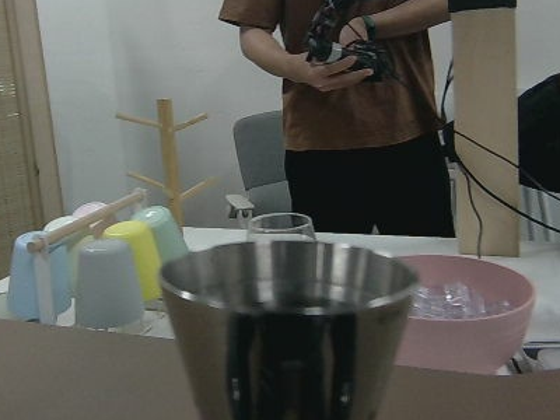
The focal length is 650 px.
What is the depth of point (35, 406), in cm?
49.4
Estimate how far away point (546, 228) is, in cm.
100.1
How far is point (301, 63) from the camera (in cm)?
124.0
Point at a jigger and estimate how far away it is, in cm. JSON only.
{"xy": [290, 325], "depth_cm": 18.2}
